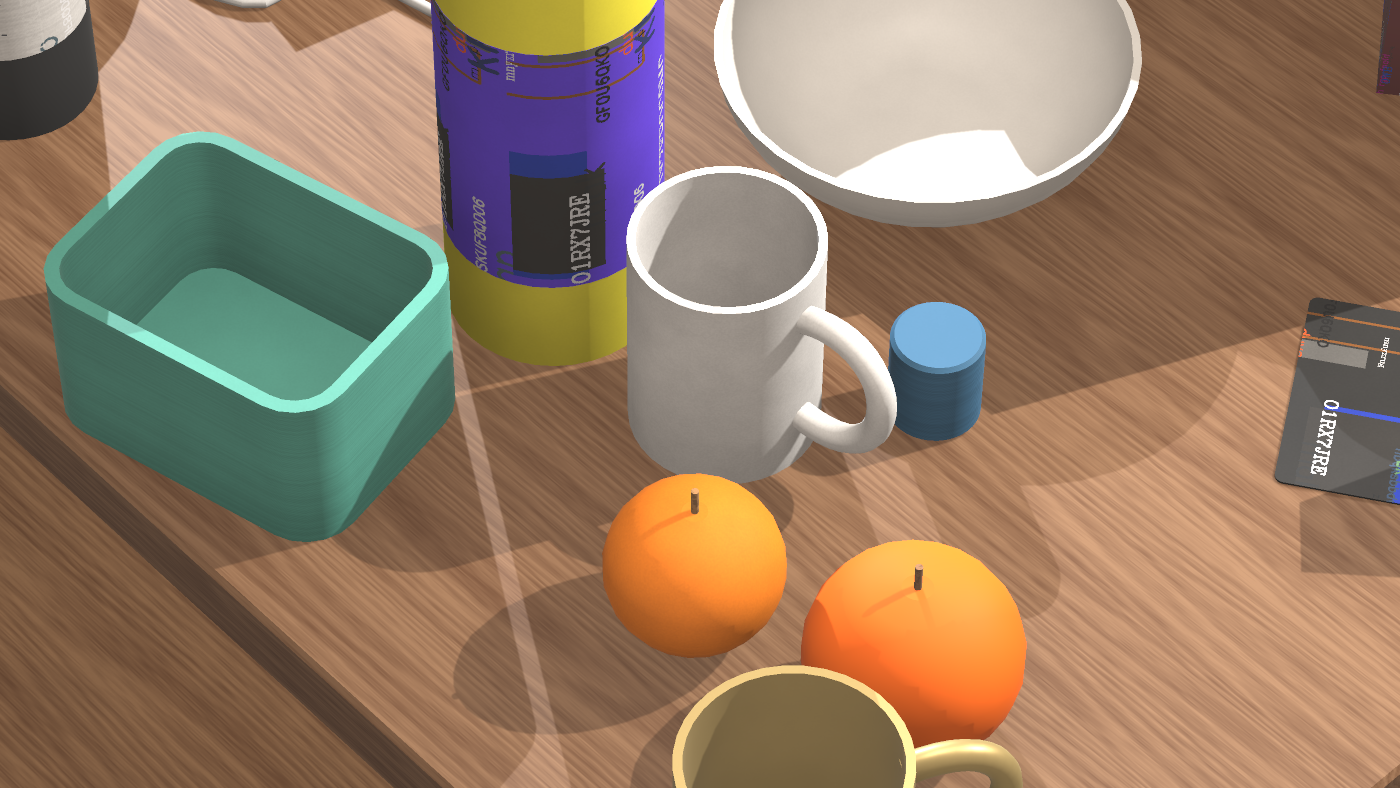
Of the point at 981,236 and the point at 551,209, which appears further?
the point at 981,236

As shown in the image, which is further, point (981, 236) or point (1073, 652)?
point (981, 236)

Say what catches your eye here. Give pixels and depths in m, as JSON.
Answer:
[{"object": "bin", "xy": [260, 317], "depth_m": 1.571}, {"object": "mug", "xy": [740, 359], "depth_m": 1.479}]

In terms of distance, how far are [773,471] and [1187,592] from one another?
5.70 inches

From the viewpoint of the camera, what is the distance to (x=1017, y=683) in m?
1.427

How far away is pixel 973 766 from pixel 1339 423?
24.2 cm

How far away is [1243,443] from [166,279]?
0.374 meters

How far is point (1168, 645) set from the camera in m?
1.483

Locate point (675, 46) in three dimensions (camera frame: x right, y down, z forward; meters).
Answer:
(-0.009, -0.127, 1.663)

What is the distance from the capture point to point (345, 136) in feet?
5.354

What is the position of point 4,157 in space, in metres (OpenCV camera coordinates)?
(-0.248, -0.084, 1.624)

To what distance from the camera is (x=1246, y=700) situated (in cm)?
146.9

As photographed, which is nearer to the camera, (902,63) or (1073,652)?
(1073,652)

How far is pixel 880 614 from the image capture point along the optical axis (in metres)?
1.410

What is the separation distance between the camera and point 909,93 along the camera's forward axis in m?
1.642

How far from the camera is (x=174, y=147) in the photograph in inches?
60.49

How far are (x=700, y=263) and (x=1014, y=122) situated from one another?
0.159m

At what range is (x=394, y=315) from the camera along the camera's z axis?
60.79 inches
